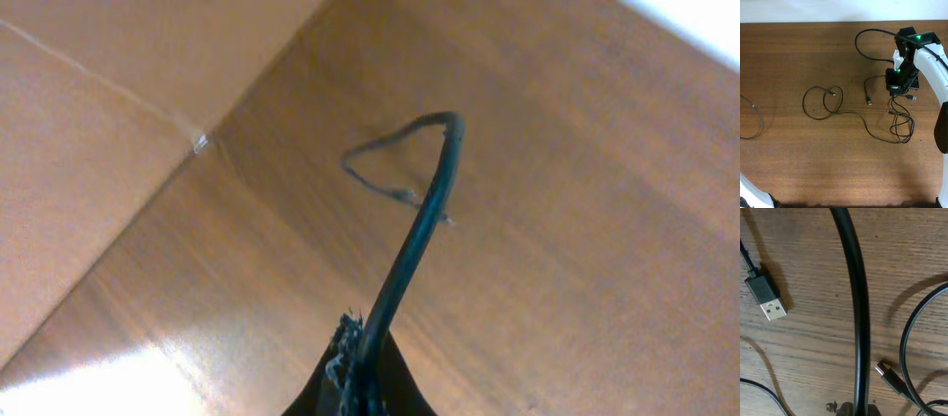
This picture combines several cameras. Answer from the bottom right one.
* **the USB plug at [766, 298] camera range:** 16.7 centimeters
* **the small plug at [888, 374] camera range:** 17.3 centimeters
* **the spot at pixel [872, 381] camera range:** 18.5 centimeters
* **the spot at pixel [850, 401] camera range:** 20.2 centimeters
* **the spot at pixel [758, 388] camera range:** 22.4 centimeters
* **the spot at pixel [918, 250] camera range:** 13.3 centimeters
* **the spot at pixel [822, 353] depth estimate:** 18.6 centimeters
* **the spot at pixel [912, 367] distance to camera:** 17.0 centimeters
